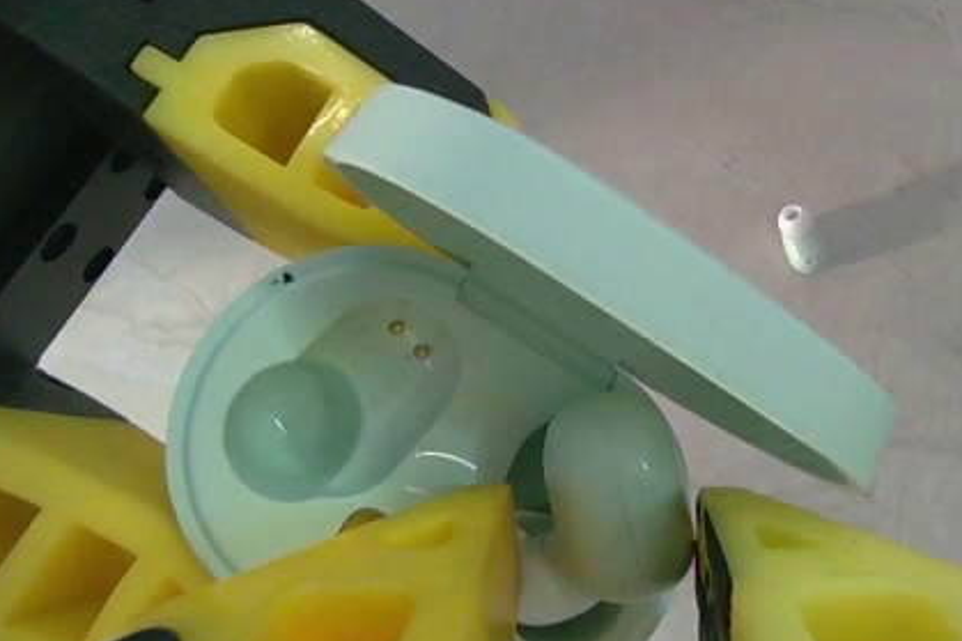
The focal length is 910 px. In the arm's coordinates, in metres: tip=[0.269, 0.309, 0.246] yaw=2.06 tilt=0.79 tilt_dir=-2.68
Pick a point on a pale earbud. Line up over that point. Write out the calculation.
Pale earbud: pixel (616, 545)
Where the gripper would land: (602, 534)
Offset right in the picture ≈ 0.001 m
Offset up in the picture ≈ 0.000 m
Picture right, in the arm's axes = (cos(yaw), sin(yaw)) = (cos(2.06), sin(2.06)) = (-0.470, 0.883)
Picture up, in the arm's axes = (-sin(yaw), cos(yaw)) = (-0.883, -0.470)
Move = offset right · picture right + offset up · picture up = 0.001 · (-0.470, 0.883) + 0.000 · (-0.883, -0.470) = (0.000, 0.001) m
Goal = tip + move = (0.269, 0.309) + (0.000, 0.001) = (0.269, 0.310) m
Length of the move = √(0.000² + 0.001²) = 0.001 m
Lined up already (within 0.02 m)? 0.001 < 0.02, so yes
